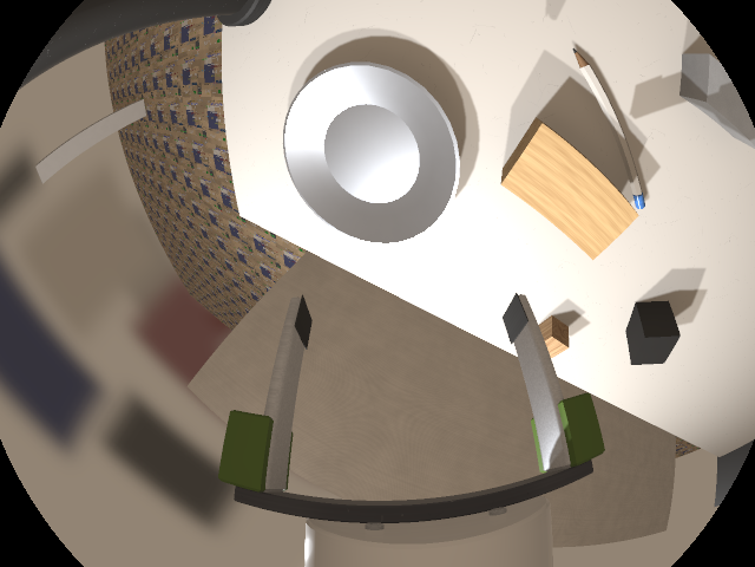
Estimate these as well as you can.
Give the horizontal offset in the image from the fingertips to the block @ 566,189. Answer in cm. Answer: right: 10.9
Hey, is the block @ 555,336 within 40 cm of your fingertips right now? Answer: yep
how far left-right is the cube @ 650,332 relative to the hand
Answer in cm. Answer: right: 25.2
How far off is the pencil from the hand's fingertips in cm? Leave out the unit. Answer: 19.6
